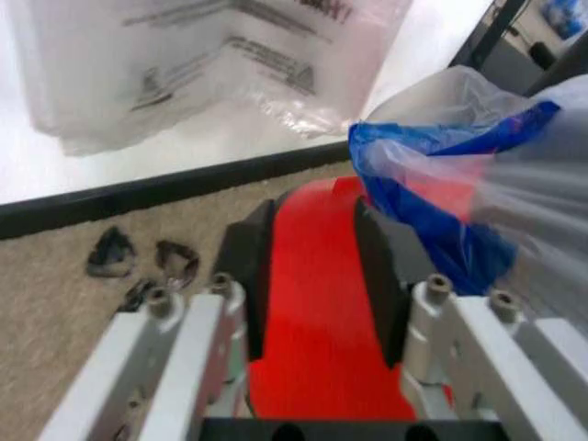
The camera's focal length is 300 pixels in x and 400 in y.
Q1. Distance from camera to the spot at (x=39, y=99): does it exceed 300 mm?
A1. no

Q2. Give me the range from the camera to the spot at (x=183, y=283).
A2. 441 mm

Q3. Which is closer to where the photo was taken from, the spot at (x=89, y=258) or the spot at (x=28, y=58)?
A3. the spot at (x=28, y=58)

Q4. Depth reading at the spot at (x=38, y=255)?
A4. 386 mm

